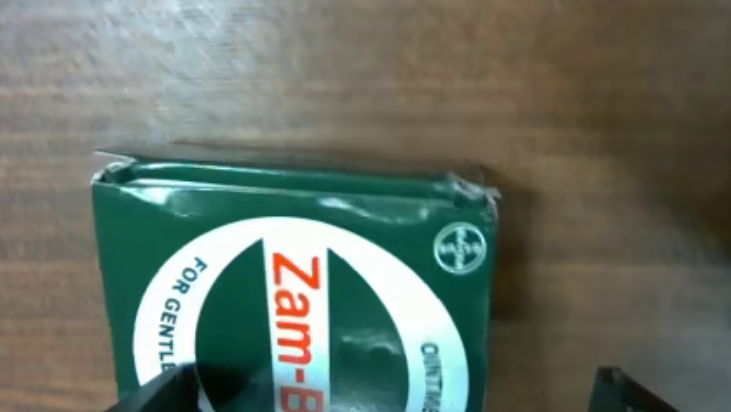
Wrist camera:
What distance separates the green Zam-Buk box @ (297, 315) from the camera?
0.092 meters
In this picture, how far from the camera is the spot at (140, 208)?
0.090 meters
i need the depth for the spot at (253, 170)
0.089 meters
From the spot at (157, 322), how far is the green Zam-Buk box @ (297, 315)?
0.023 meters
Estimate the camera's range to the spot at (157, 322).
0.095 meters
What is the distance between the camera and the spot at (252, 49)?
0.106 meters
